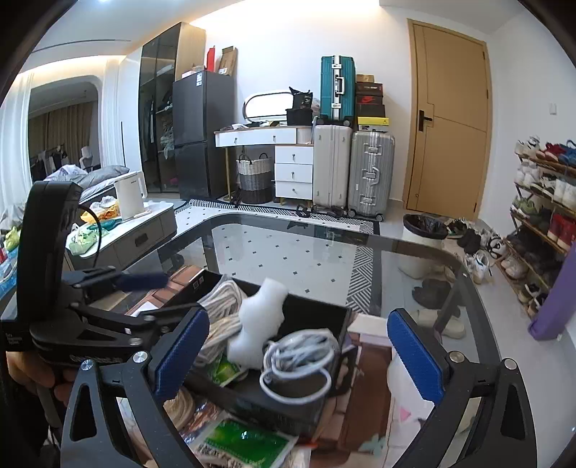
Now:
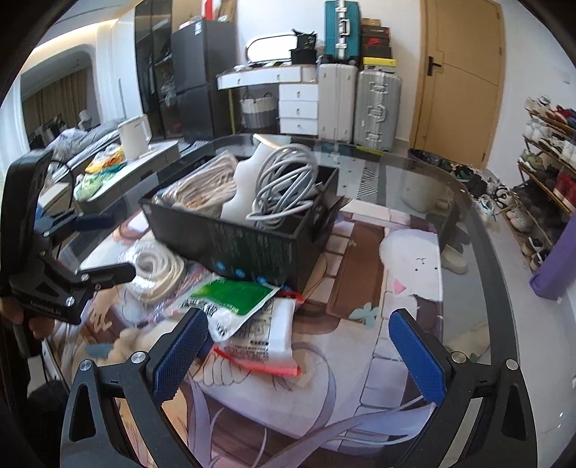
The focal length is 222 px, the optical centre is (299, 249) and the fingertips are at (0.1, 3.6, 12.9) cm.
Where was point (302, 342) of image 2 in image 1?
out of view
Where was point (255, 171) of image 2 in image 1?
[263, 316]
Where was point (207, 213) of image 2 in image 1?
[212, 350]
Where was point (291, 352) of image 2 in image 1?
out of view
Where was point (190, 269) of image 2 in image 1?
[199, 405]
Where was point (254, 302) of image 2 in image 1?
[273, 456]
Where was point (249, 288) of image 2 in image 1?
[266, 440]
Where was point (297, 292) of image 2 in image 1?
[311, 439]
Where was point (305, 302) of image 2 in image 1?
[318, 442]
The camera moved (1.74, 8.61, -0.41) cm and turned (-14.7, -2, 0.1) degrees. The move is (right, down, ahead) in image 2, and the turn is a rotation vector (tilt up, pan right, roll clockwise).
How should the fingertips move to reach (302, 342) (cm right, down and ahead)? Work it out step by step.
In image 1: out of view, so can't triangulate
Depth ≈ 16.1 cm
Right of the camera ≈ 0.2 cm
Down from the camera ≈ 7.2 cm
Offset = (right, down, depth) − fingertips = (0.2, 7.2, 16.1) − (0.1, 3.6, 12.9) = (0.1, 3.6, 3.2) cm
If I closed now, would that point be between the fingertips? no
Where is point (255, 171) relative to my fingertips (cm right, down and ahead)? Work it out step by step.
In image 1: (263, 316)
Lens distortion: too large to triangulate
Depth ≈ 20.5 cm
Right of the camera ≈ -4.3 cm
Down from the camera ≈ -7.7 cm
Offset = (right, down, depth) − fingertips = (-4.3, -7.7, 20.5) − (0.1, 3.6, 12.9) = (-4.4, -11.3, 7.6) cm
If I closed now, would that point be between the fingertips? no
